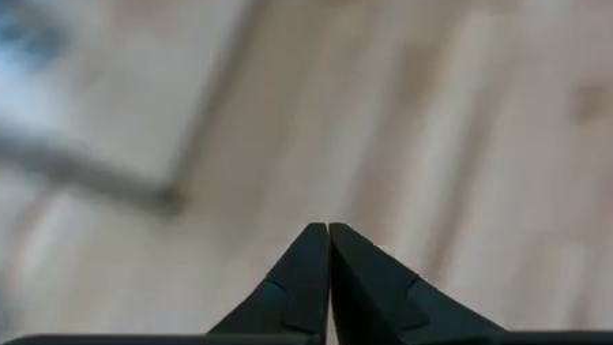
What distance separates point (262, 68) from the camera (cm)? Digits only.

36.9

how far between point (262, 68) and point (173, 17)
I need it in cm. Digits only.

8.1

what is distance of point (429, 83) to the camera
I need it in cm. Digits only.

36.0

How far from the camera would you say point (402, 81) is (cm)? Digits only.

36.2

